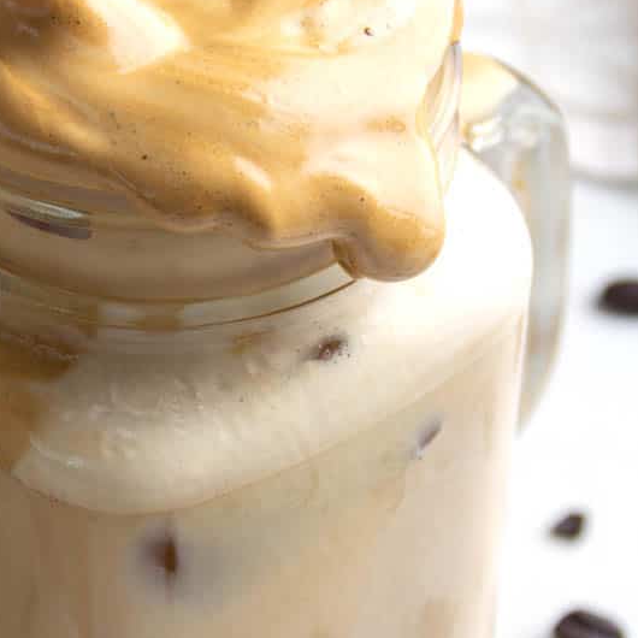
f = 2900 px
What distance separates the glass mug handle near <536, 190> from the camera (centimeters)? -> 40.9 cm
